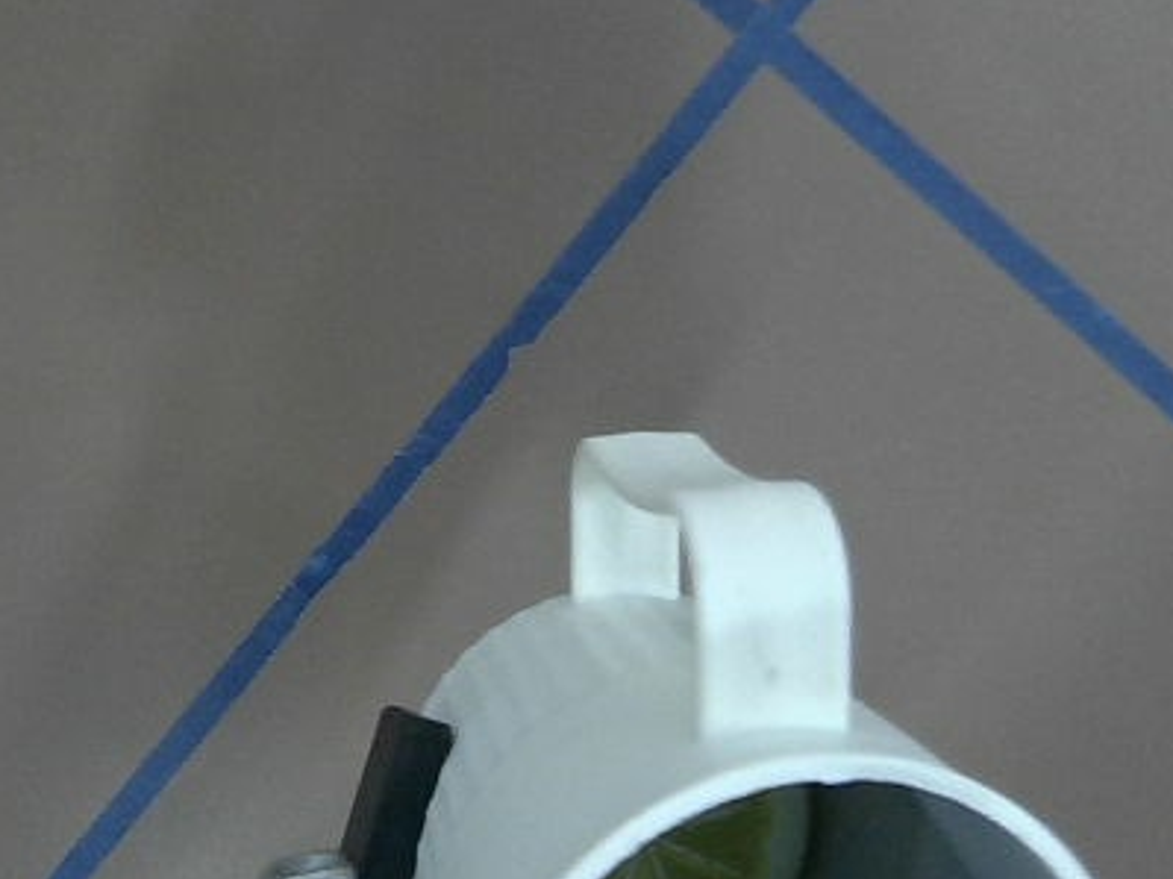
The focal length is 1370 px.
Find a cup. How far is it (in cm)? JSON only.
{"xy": [639, 709], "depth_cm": 19.1}
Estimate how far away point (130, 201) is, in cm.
35.5
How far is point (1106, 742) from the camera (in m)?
0.415
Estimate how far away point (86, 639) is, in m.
0.392
